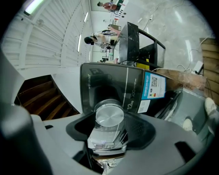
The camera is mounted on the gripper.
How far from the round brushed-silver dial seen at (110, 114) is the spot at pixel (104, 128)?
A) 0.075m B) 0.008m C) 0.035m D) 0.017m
A) 0.075m

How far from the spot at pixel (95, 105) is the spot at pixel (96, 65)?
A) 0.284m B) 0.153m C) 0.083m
C) 0.083m

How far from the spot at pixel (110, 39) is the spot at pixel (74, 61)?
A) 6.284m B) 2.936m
B) 2.936m

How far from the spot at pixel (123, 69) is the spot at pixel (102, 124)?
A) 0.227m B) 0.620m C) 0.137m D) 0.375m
C) 0.137m

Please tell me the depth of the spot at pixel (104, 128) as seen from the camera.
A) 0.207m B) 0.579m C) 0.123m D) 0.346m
C) 0.123m

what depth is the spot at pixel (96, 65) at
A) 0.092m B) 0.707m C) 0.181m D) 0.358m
A) 0.092m

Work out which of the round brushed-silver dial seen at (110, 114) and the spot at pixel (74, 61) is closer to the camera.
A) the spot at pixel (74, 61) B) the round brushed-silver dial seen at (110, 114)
B) the round brushed-silver dial seen at (110, 114)

